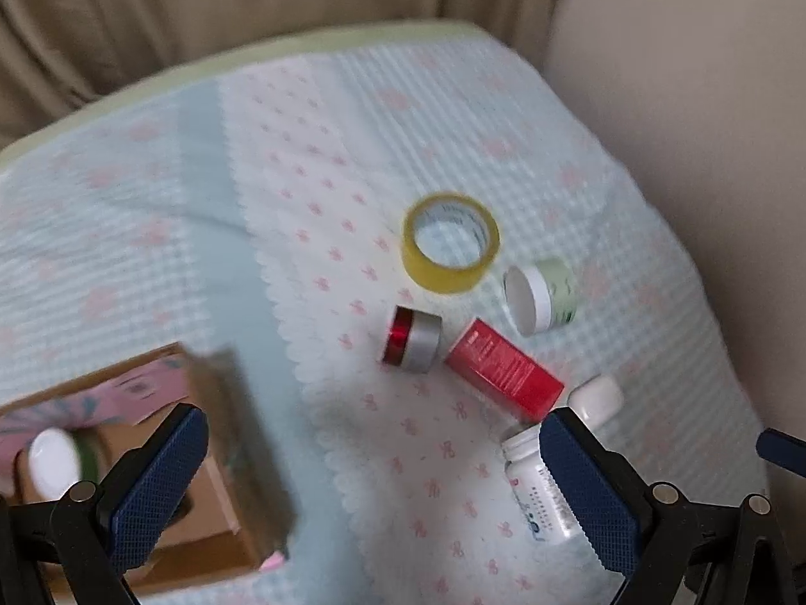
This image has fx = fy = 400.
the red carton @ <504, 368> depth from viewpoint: 32.2 cm
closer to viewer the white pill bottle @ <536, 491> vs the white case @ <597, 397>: the white pill bottle
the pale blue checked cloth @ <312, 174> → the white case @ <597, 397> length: 39.8 cm
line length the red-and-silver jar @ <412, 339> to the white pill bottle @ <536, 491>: 16.9 cm
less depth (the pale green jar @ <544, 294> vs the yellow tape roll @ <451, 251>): the pale green jar
